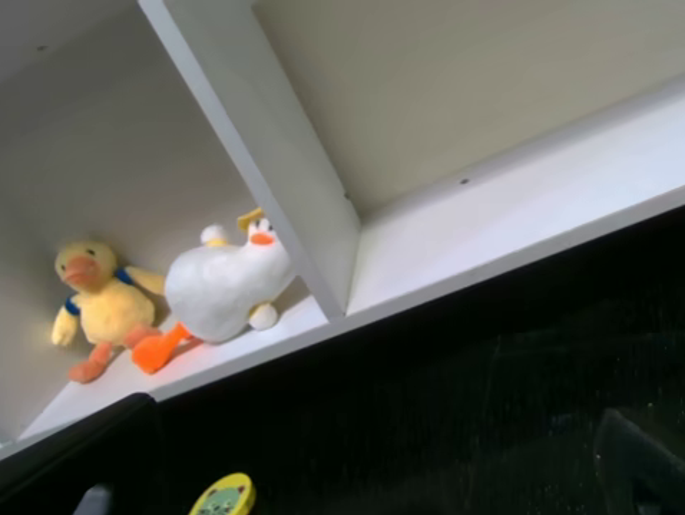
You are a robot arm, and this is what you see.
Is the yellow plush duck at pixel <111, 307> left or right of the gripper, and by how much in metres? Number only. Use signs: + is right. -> -0.265
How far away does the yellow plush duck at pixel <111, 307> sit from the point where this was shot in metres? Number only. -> 0.443
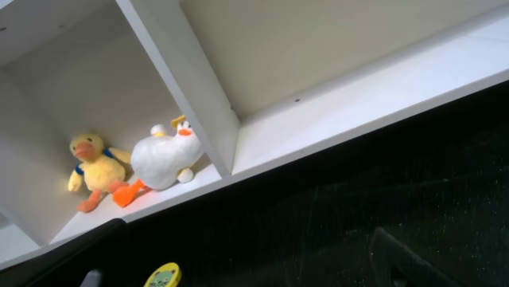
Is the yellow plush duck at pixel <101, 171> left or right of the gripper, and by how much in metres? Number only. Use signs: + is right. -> -0.265
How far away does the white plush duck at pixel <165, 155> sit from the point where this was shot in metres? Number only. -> 0.346
